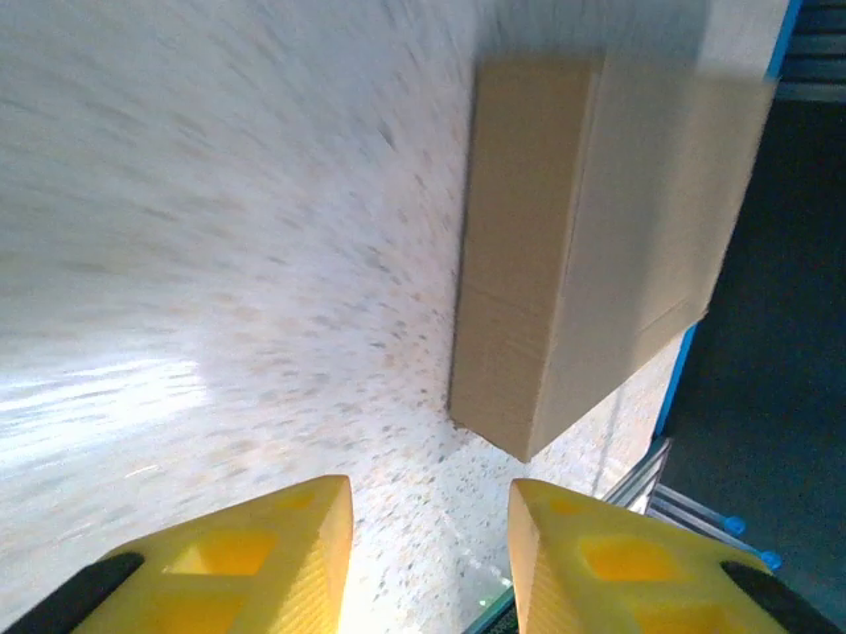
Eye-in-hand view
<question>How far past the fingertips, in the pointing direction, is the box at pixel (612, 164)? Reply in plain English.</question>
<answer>Along where the gripper points, the separation between its tips and the box at pixel (612, 164) is 10.0 centimeters.</answer>
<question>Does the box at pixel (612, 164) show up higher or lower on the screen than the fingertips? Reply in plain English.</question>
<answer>The box at pixel (612, 164) is higher in the 2D image.</answer>
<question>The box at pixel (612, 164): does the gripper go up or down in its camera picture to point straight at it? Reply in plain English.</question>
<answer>To point right at the box at pixel (612, 164), the image-frame shift for the gripper is up.</answer>
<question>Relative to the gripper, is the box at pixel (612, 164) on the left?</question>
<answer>No</answer>
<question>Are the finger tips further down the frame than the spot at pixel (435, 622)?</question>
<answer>No.</answer>
